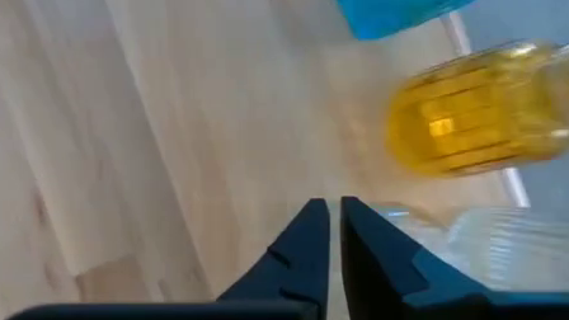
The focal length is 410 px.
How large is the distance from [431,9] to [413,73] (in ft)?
0.232

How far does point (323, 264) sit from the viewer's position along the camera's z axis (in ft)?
0.228

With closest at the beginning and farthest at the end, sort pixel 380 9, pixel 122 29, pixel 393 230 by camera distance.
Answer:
pixel 393 230 → pixel 380 9 → pixel 122 29

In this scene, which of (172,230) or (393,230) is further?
(172,230)

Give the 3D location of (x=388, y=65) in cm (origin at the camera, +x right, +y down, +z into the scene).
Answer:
(6.5, -5.9, 25.3)

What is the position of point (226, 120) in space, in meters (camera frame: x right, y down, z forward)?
(-0.032, -0.022, 0.231)

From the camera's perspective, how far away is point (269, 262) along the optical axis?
2.77 inches

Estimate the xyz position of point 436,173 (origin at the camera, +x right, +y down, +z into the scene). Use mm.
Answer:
(87, 8, 234)

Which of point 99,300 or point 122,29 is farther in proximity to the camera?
point 99,300

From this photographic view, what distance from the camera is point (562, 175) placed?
1336 millimetres

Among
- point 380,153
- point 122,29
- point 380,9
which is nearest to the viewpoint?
point 380,9

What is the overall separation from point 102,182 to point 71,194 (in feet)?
0.061

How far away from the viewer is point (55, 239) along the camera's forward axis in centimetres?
24.9

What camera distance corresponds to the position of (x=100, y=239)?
0.254 meters

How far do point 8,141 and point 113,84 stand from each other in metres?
0.069

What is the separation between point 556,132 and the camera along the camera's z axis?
0.163 m

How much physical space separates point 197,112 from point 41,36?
11.7 cm

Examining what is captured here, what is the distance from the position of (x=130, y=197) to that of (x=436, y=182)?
190 mm

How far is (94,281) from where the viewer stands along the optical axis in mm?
252

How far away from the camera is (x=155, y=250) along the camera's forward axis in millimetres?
260

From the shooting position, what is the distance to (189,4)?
23.1cm

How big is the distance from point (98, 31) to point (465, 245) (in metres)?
0.260

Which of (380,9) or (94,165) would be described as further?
(94,165)
